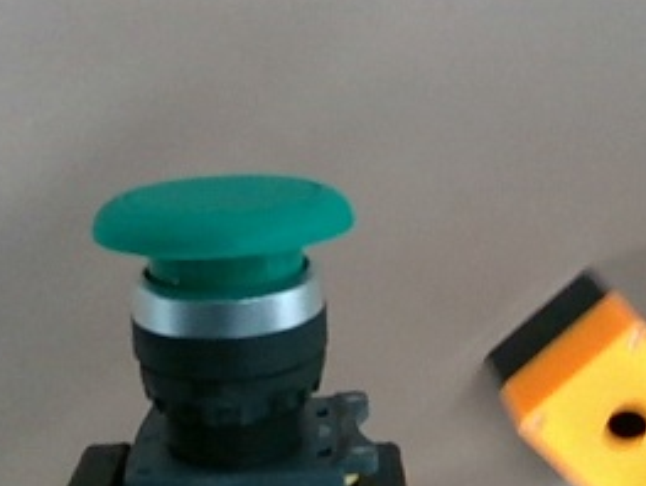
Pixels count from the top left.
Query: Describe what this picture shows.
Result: A green mushroom-shaped push button with a silver ring and black base stands against a plain greyish-brown surface, with a yellow, orange and black object partly visible at the right.
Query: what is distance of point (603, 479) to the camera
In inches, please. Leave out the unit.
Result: 18.2
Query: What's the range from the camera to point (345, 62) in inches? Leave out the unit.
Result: 17.2
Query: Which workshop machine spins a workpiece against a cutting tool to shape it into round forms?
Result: A lathe
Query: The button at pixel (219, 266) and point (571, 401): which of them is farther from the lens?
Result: point (571, 401)
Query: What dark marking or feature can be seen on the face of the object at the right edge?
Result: A round black hole
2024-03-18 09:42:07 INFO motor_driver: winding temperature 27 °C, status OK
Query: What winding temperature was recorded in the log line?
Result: 27 °C
